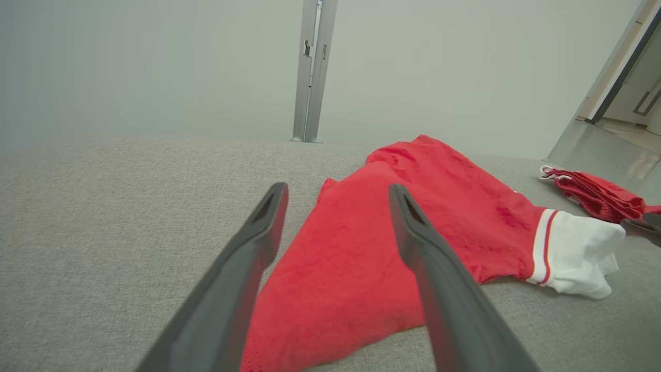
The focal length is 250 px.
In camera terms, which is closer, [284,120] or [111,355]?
[111,355]

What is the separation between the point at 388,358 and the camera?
17.1cm

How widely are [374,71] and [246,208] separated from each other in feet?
1.889

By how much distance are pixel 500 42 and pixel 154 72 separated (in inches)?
36.57

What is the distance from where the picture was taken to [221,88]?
64.7cm

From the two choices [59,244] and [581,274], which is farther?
[581,274]

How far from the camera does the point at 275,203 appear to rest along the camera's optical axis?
90 mm

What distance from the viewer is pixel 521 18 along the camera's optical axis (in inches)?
26.64

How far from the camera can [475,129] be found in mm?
850

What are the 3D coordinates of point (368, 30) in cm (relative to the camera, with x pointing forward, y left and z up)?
(63.2, -9.9, 37.2)

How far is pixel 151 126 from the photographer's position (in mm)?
664

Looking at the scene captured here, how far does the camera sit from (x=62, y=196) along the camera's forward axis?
0.242m

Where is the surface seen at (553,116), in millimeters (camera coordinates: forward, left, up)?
(876, -804, 218)

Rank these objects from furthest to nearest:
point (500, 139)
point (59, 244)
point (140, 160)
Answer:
1. point (500, 139)
2. point (140, 160)
3. point (59, 244)

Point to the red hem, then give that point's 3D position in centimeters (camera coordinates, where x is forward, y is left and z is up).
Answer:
(331, 289), at (17.4, -0.1, -7.8)

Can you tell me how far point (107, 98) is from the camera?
60.9 cm

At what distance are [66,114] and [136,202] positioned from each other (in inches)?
24.64

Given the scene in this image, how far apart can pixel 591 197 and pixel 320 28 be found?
24.91 inches
